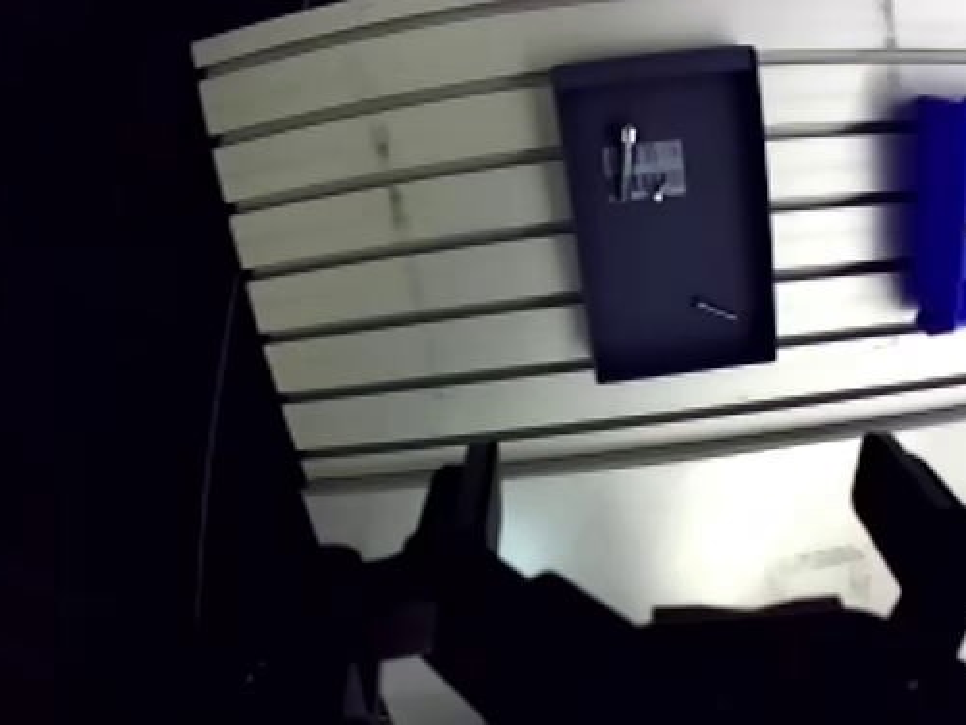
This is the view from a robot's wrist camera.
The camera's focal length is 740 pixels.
How wide must the gripper open to fit around the shallow black rectangular tray? Round it. If it isn't there, say N/A.
~0.13 metres.
